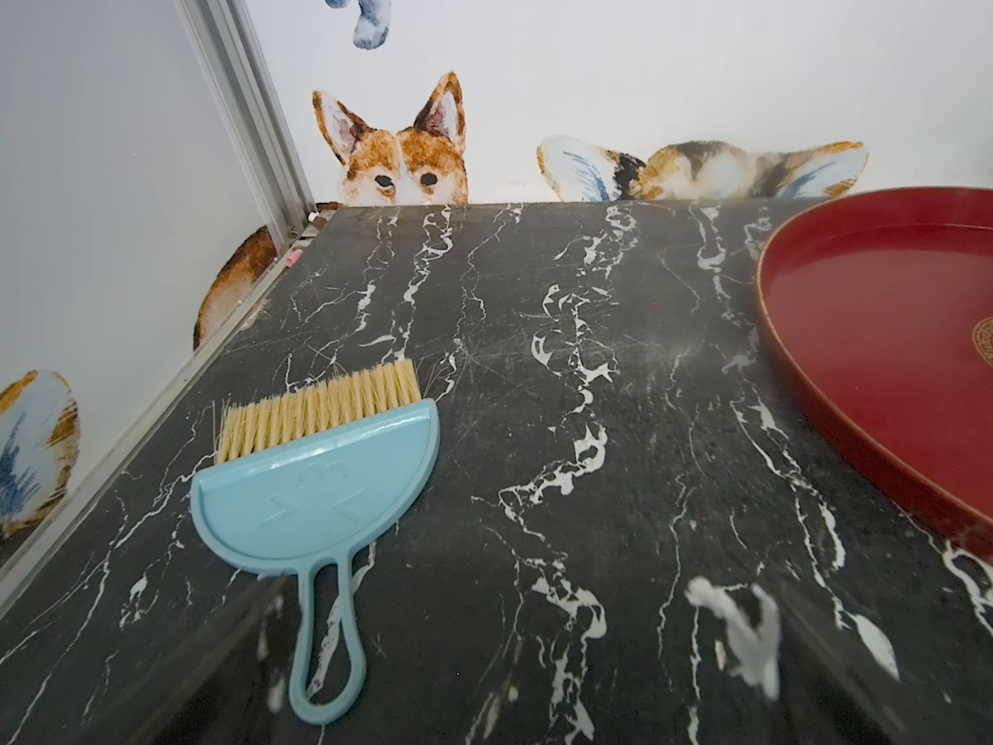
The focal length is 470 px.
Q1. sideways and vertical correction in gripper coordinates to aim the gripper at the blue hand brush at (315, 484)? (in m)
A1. left by 0.096 / down by 0.070

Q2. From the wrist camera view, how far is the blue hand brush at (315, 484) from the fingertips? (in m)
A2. 0.158

